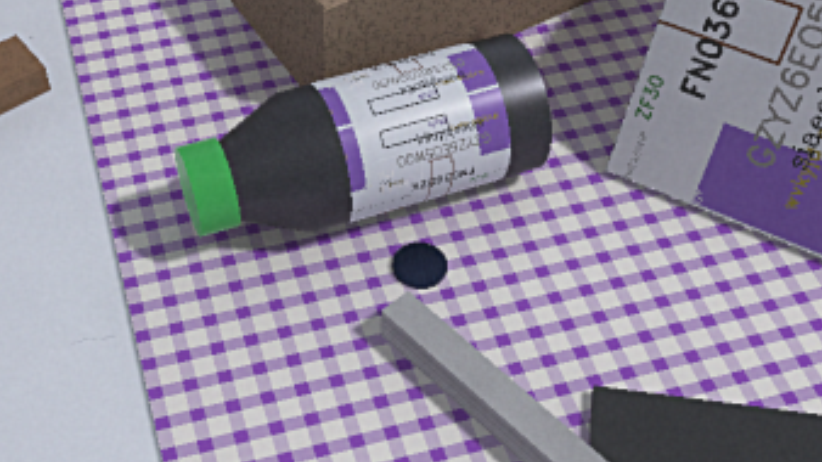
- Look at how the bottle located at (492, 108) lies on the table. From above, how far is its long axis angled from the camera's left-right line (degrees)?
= 22
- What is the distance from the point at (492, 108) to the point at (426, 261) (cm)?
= 5.5
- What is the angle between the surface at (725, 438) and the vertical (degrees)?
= 90
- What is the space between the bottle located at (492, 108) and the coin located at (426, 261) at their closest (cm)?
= 1.2
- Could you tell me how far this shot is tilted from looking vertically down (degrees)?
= 39
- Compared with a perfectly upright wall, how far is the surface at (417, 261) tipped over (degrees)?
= 90
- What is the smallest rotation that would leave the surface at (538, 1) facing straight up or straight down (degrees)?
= 90
